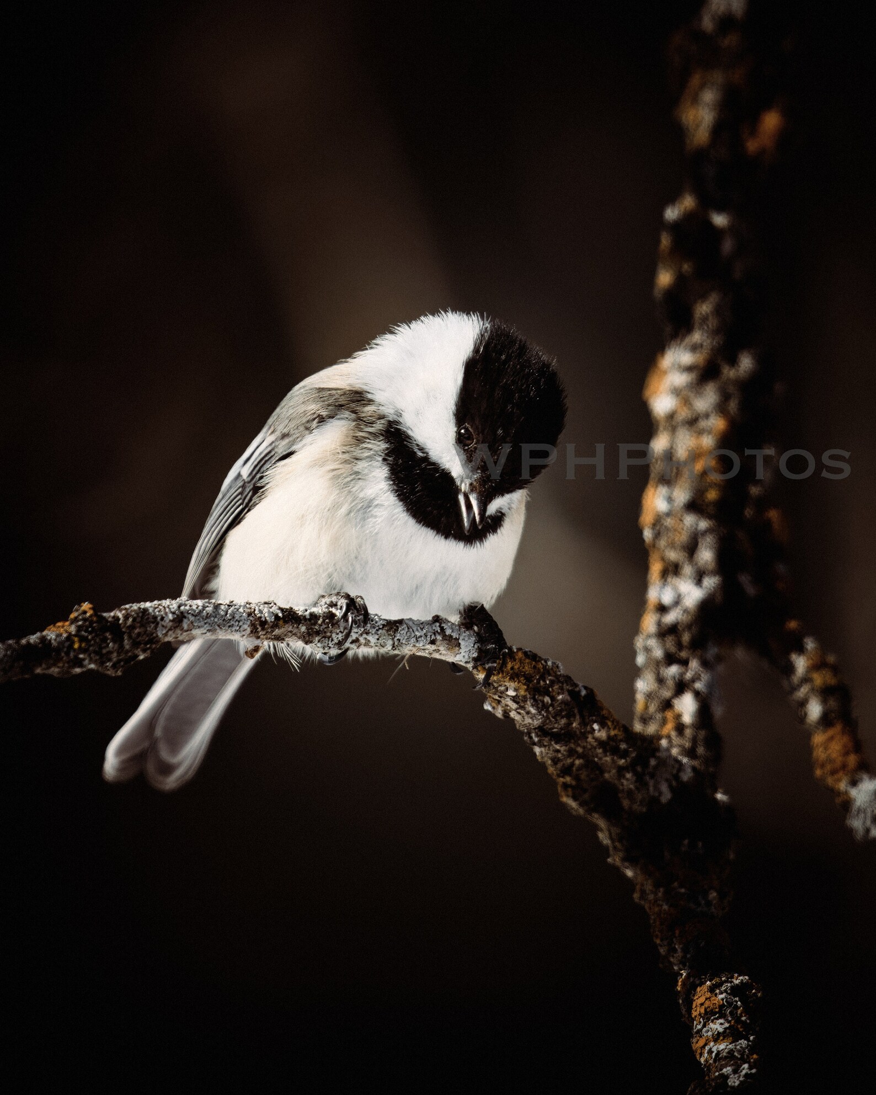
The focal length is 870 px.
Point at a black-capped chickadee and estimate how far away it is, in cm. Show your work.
Pixel: (361, 509)
Opposite edges: (104, 762), (528, 345)
Span in pixels = √((528 − 104)² + (762 − 345)²) = 595 px
Physical span ≈ 11.5 cm
Distance = focal length × physical span ÷ span in pixels = 870 × 11.5 ÷ 595 = 16.8 cm
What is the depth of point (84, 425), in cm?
18.5
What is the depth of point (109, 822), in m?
0.193
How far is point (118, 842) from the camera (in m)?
0.193
